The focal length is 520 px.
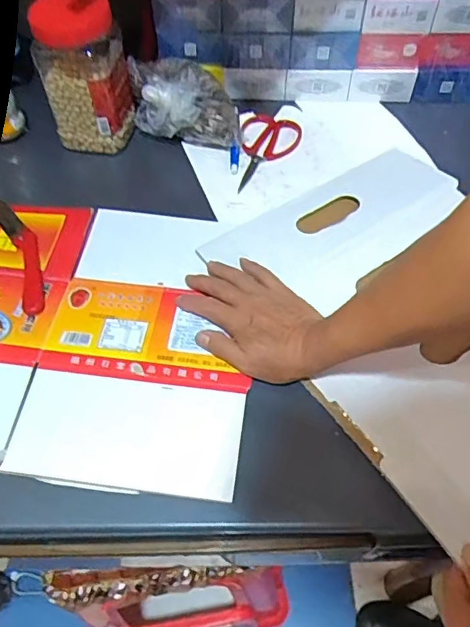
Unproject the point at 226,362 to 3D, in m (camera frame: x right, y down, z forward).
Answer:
(-0.009, 0.048, 0.503)

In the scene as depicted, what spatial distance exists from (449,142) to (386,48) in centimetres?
15.7

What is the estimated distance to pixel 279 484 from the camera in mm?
444

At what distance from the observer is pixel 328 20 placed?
68.2cm

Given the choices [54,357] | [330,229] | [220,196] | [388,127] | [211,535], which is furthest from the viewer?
[388,127]

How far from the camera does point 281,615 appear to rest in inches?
40.46

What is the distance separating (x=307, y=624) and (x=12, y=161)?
99.7cm

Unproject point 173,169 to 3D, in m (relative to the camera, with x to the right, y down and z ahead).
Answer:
(-0.086, -0.201, 0.721)

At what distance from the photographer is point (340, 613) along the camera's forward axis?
1.034m

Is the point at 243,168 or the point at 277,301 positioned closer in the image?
the point at 277,301

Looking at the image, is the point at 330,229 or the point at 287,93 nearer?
the point at 330,229

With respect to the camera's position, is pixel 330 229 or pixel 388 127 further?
pixel 388 127

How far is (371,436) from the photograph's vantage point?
459mm

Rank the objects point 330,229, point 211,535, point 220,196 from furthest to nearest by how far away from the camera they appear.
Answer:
point 220,196 → point 330,229 → point 211,535

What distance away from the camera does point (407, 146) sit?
2.367ft

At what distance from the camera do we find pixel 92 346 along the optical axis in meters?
0.512

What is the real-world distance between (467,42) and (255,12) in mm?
284

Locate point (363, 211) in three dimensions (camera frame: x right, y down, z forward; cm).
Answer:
(14.9, -11.8, 60.2)

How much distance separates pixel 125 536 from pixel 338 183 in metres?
0.464

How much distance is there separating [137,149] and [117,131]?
0.159ft

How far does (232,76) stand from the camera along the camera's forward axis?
0.754 meters

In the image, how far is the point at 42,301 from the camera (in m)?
0.541

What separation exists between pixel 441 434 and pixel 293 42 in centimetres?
54.4
